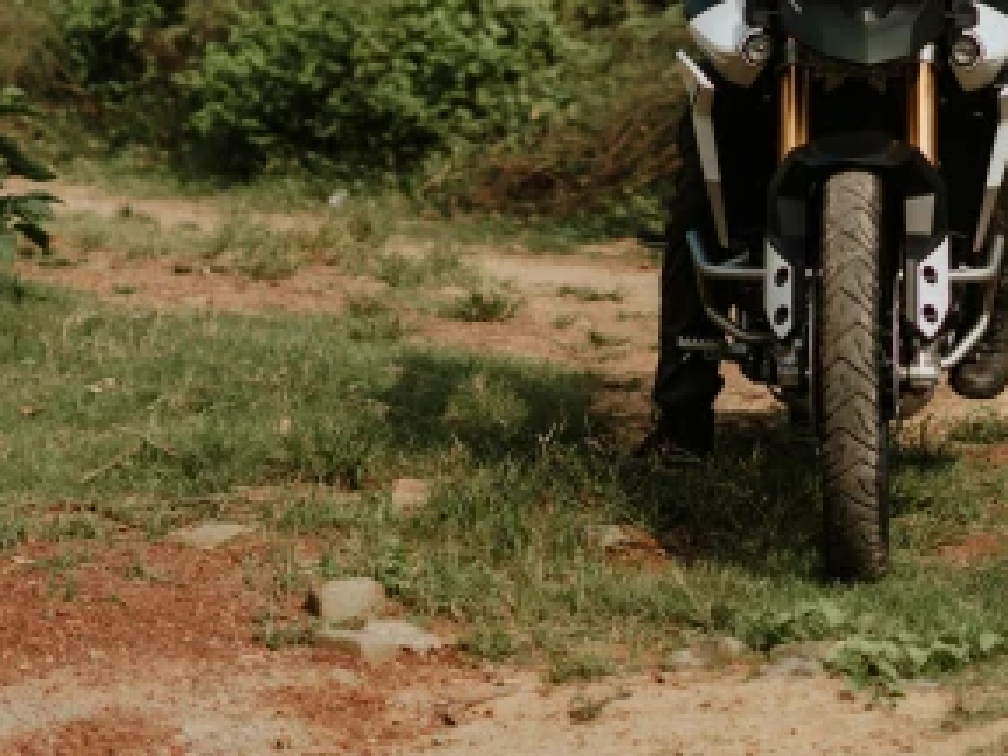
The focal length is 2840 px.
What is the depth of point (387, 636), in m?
5.531
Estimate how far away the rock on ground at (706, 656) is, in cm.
541.0
